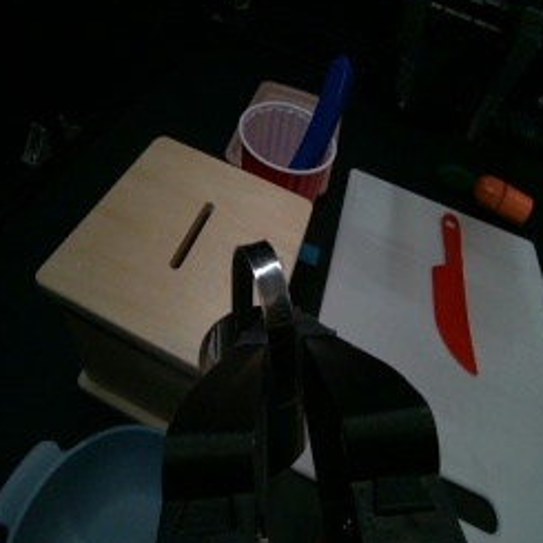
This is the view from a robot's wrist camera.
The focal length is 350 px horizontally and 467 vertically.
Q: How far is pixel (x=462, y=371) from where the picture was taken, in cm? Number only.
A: 37.9
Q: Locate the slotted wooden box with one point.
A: (x=178, y=242)
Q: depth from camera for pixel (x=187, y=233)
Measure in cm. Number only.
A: 26.2
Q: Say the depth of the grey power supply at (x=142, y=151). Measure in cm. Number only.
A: Not in this picture
